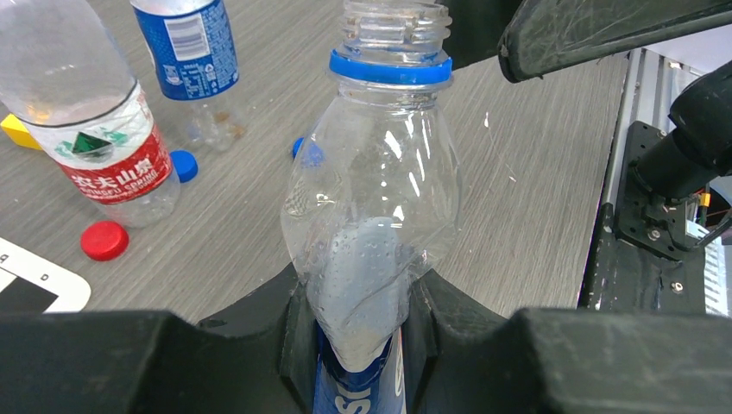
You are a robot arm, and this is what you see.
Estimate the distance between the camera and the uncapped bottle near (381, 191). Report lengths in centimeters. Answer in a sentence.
The distance between the camera and the uncapped bottle near (381, 191) comes out to 8.9 cm.
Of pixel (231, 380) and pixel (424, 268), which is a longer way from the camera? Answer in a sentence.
Looking at pixel (231, 380) and pixel (424, 268), the one further back is pixel (424, 268).
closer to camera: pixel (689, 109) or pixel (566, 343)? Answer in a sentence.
When pixel (689, 109) and pixel (566, 343) are compared by distance to the camera, the closer is pixel (566, 343).
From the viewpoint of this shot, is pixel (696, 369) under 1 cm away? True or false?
False.
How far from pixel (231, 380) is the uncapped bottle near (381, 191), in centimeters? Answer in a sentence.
The real-world distance between the uncapped bottle near (381, 191) and pixel (231, 380) is approximately 5.2 cm.
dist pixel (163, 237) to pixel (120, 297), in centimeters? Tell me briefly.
The estimated distance from pixel (120, 297) to pixel (163, 237) is 5.6 cm.
